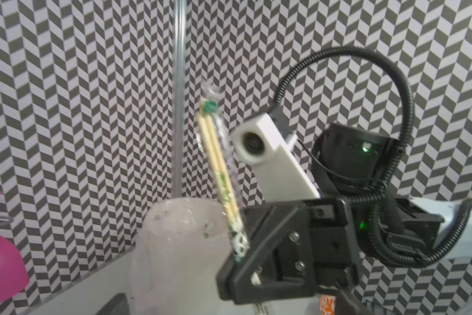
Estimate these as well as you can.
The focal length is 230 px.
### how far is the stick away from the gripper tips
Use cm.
9

